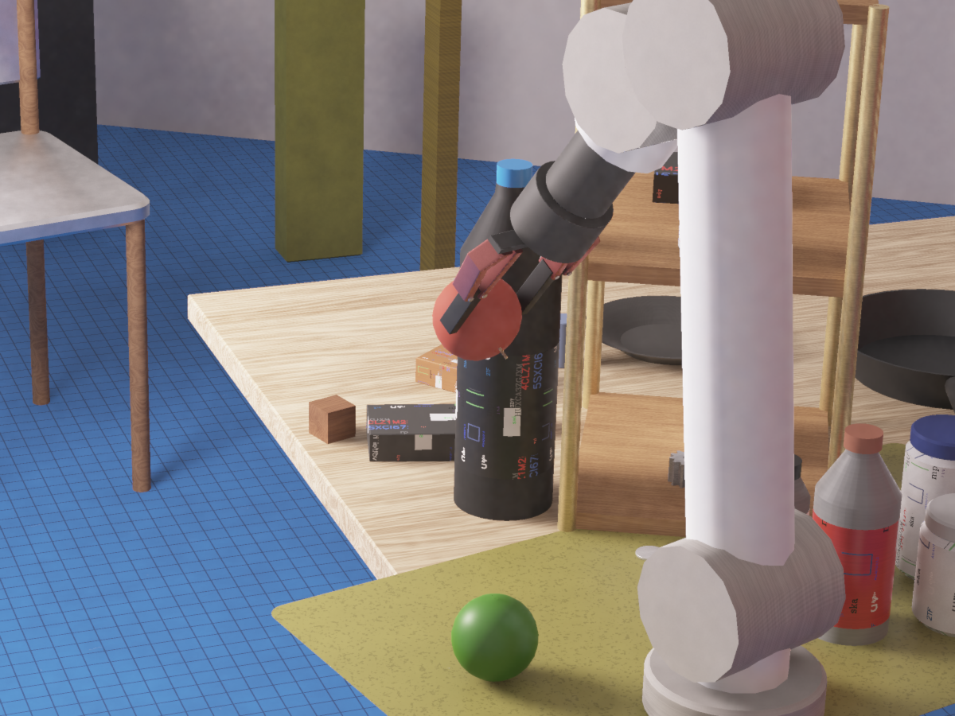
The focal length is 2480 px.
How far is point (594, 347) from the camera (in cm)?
236.9
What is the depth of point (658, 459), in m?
2.252
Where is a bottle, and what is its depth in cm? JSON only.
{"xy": [509, 388], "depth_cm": 211.4}
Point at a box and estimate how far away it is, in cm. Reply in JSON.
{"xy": [411, 432], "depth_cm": 226.2}
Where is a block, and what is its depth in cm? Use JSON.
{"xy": [332, 419], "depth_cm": 229.5}
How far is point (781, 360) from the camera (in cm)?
175.2
